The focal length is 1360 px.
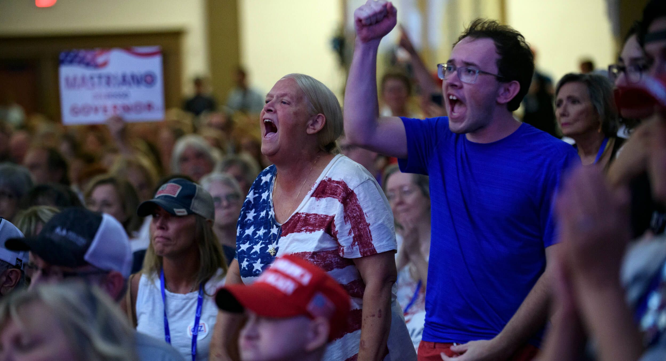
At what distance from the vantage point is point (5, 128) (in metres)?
14.2

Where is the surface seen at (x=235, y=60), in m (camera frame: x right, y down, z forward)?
(-1.91, -2.34, 26.58)

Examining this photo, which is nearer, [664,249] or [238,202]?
[664,249]

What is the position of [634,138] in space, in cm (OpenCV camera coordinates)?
(65, -9, 290)

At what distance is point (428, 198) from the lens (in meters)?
7.46

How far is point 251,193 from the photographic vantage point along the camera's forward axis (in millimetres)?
5309

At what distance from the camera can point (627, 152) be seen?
9.85ft

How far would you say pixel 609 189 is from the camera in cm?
203

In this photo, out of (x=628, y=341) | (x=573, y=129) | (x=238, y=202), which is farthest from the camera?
(x=238, y=202)

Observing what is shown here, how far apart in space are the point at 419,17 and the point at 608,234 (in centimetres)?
1730

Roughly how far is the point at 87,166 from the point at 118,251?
849 centimetres

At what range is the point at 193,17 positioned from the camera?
27125 millimetres

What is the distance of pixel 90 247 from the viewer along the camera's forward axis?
4.47 m

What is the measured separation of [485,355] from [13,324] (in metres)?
1.57

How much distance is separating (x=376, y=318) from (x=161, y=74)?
9887 mm

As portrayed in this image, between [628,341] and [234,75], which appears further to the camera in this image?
[234,75]

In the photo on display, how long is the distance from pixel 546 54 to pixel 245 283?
62.8 feet

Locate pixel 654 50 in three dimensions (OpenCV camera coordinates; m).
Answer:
(0.73, -0.30, 3.10)

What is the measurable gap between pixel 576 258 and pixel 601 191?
0.37 feet

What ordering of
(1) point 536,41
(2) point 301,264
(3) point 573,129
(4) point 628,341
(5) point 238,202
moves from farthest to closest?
(1) point 536,41 > (5) point 238,202 > (3) point 573,129 > (2) point 301,264 > (4) point 628,341

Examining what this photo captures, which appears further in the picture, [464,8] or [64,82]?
[464,8]

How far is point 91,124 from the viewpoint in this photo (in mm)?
20828

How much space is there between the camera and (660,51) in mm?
3057
